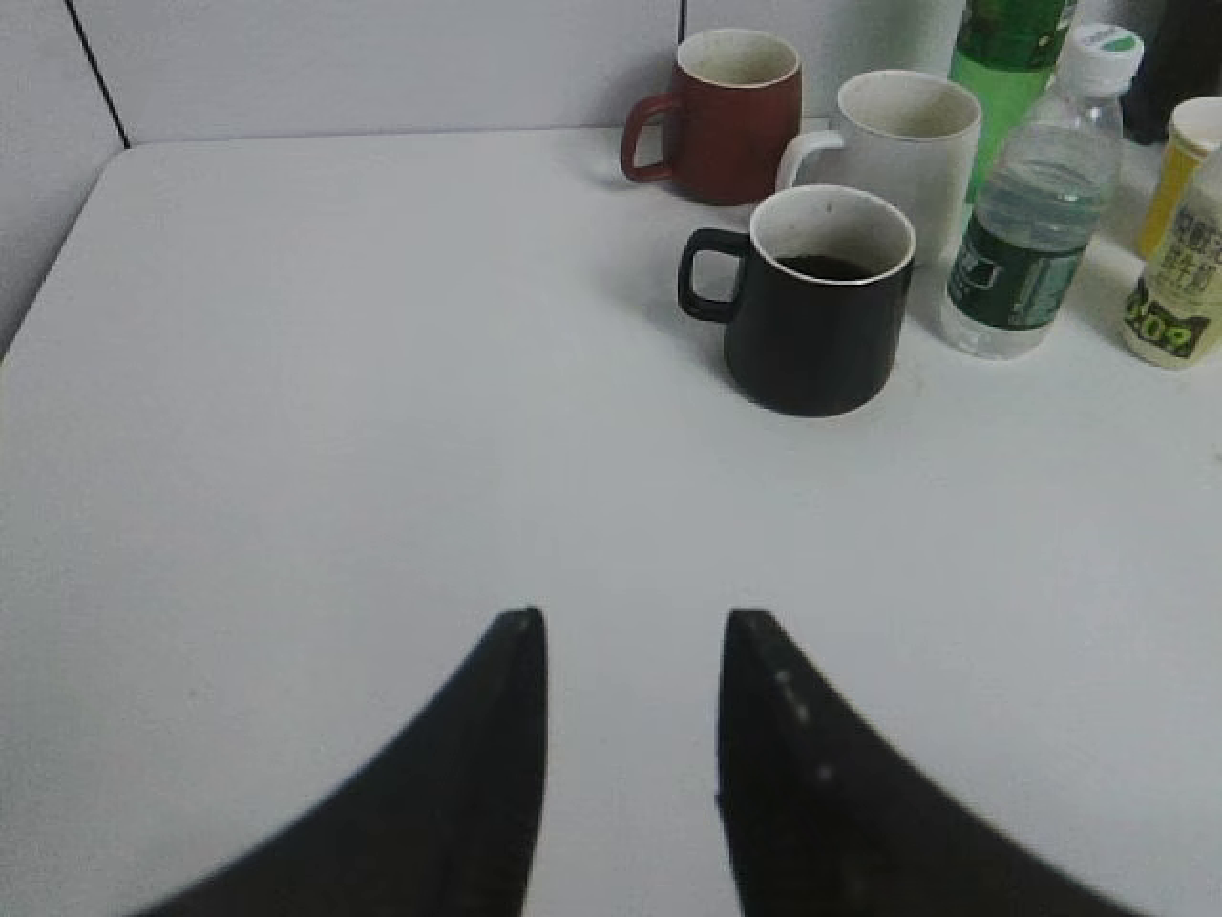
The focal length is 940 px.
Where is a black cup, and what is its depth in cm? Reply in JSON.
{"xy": [812, 316], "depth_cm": 44.4}
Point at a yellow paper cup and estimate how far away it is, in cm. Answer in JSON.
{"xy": [1194, 132], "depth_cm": 53.2}
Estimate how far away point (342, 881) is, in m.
0.064
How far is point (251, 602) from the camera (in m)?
0.408
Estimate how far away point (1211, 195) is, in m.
0.452
